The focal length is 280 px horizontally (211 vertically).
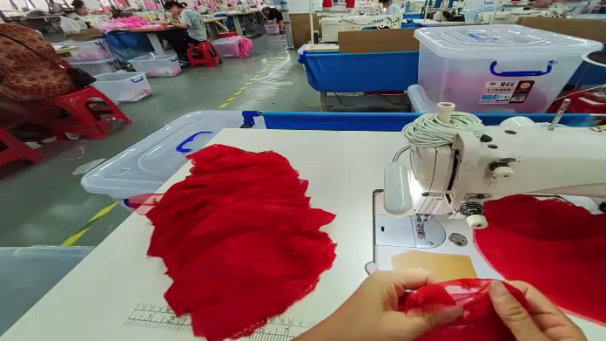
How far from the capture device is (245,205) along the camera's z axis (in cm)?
39.2

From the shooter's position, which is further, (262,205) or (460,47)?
(460,47)

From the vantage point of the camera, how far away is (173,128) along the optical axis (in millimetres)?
1079

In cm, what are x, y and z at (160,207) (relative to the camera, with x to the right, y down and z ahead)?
(-19.8, 6.3, 43.6)

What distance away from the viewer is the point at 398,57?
1.716 metres

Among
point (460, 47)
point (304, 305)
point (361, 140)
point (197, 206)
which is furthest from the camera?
point (460, 47)

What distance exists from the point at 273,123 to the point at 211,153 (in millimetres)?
450

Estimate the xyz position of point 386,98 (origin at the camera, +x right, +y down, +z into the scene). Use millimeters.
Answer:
(729, -834, 2258)

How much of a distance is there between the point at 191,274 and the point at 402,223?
289 millimetres

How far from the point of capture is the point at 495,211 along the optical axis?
1.346ft

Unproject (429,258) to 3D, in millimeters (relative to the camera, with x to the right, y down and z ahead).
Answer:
(166, 149, 379)

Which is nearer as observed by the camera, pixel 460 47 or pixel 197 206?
pixel 197 206

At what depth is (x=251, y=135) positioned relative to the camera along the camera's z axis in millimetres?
689

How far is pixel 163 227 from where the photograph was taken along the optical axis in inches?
16.57

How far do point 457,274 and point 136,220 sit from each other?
0.453 m

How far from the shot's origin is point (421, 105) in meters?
1.078

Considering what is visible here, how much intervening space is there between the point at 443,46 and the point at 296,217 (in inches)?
33.10

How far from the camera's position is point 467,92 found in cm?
78.9

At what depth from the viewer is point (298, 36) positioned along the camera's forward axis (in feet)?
19.643

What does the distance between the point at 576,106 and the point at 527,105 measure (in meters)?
1.349

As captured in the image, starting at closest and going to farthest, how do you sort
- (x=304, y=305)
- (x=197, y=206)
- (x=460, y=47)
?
1. (x=304, y=305)
2. (x=197, y=206)
3. (x=460, y=47)

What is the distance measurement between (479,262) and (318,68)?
1.596 meters

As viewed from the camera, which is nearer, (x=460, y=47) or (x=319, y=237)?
(x=319, y=237)
